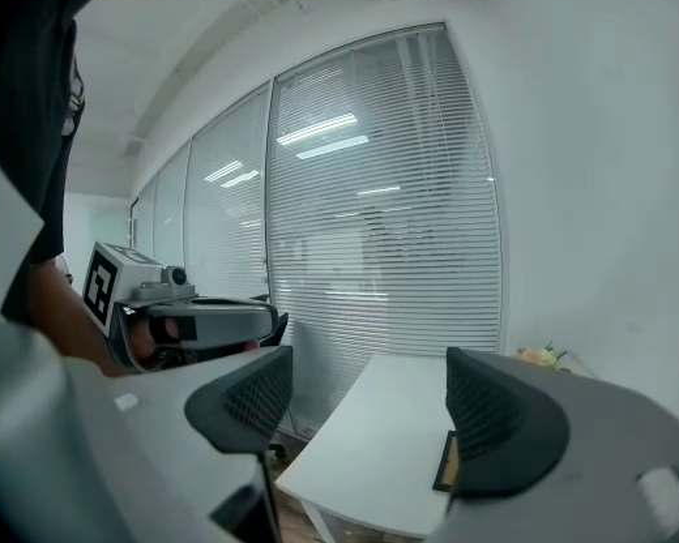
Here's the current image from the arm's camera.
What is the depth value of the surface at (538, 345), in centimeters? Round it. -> About 54 cm
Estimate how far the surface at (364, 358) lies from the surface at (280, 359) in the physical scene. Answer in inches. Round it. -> About 35 in
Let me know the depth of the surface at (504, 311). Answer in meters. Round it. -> About 0.60 m
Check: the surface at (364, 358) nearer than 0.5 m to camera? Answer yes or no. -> No
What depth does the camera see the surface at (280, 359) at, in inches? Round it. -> About 3 in
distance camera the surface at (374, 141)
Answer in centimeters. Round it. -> About 76 cm
